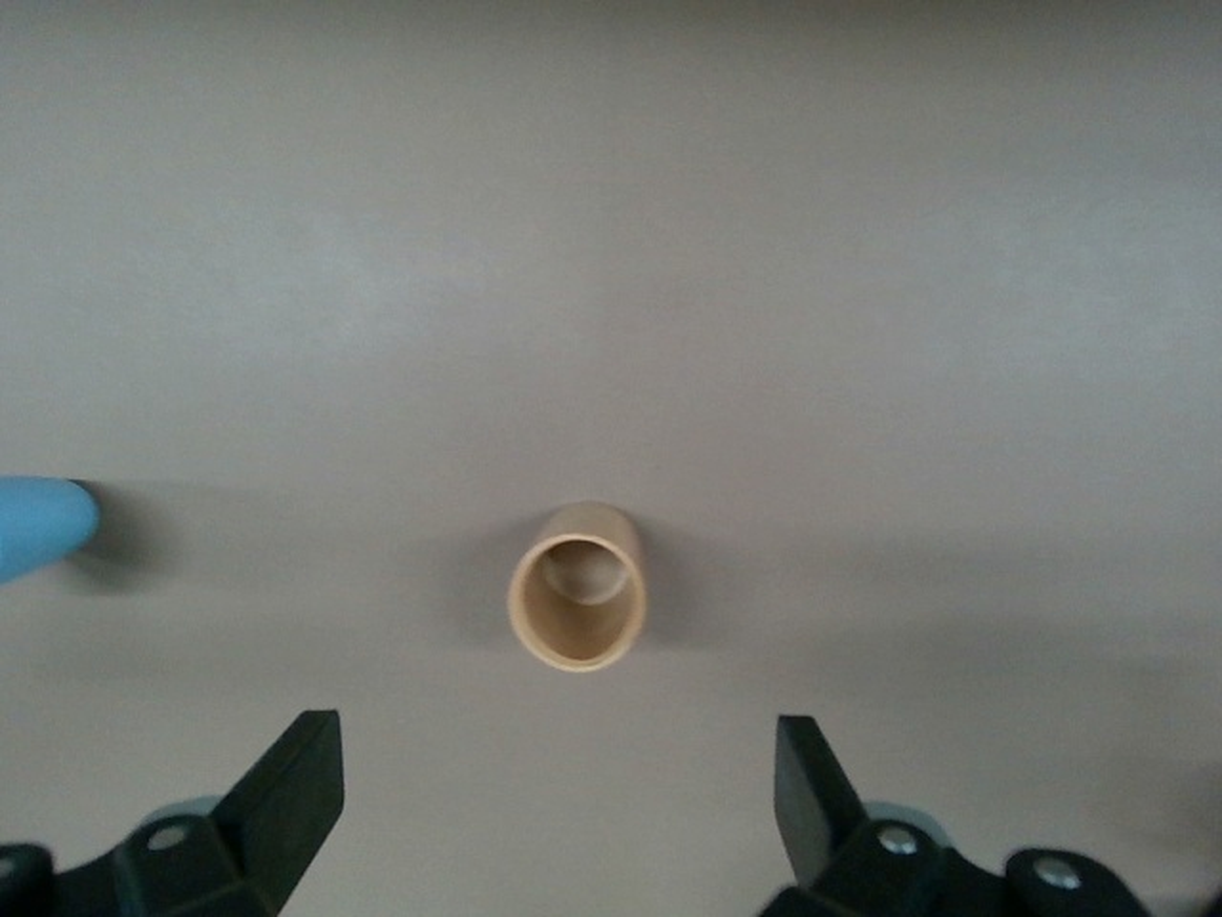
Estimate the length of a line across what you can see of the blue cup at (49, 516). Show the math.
True size ≈ 6.3 cm
Opposite edges: (49, 478), (49, 564)
Size in the image = 564 − 478 = 86 px
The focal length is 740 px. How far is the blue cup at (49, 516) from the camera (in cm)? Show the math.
Distance from the camera = focal length × true size ÷ size in the image = 740 × 6.3 ÷ 86 = 54.2 cm
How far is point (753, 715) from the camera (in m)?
0.57
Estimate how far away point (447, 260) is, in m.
0.53
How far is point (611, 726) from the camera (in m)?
0.57
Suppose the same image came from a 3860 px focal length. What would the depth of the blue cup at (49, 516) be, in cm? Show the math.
Distance from the camera = focal length × true size ÷ size in the image = 3860 × 6.3 ÷ 86 = 282.8 cm
